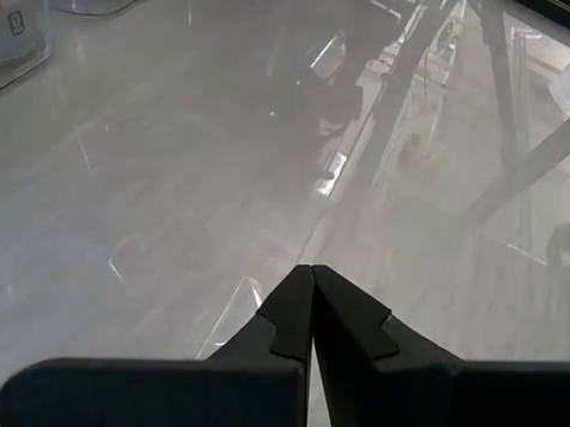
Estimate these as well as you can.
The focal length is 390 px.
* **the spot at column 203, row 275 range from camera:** 7 inches.
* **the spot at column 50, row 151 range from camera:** 7 inches.
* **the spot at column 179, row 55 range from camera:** 10 inches.
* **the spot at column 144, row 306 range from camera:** 6 inches.
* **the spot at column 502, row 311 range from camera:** 8 inches.
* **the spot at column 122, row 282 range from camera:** 6 inches.
